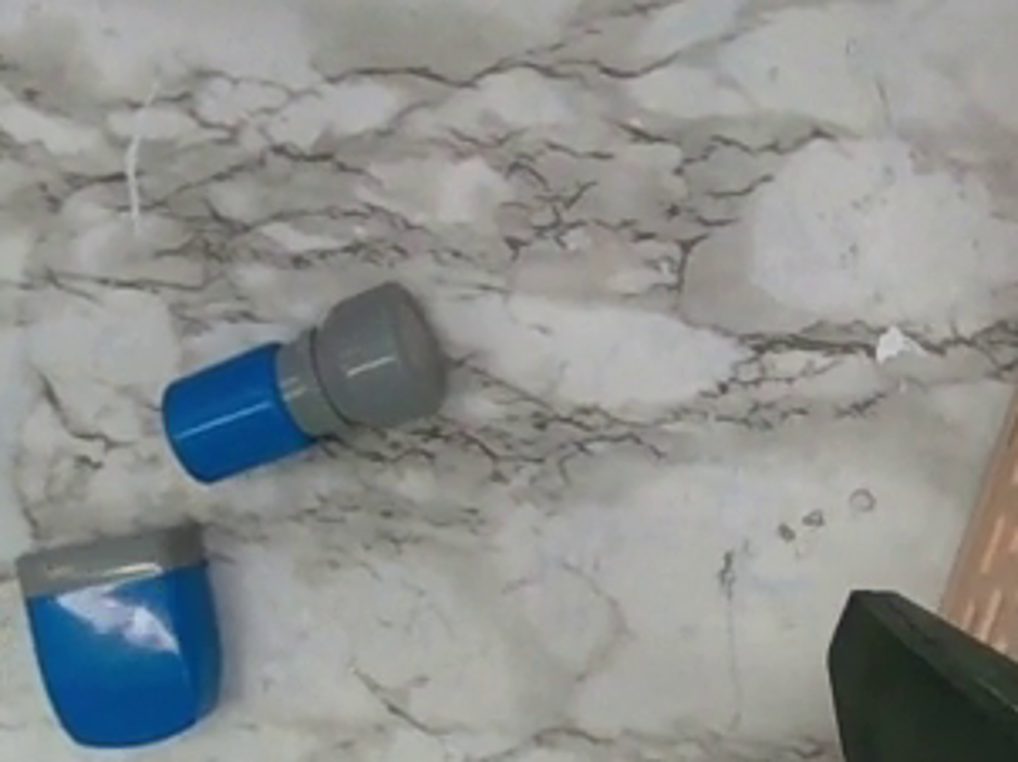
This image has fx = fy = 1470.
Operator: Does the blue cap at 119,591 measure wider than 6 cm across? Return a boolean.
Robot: False
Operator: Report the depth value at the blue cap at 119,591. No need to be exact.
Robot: Approximately 0.36 m.
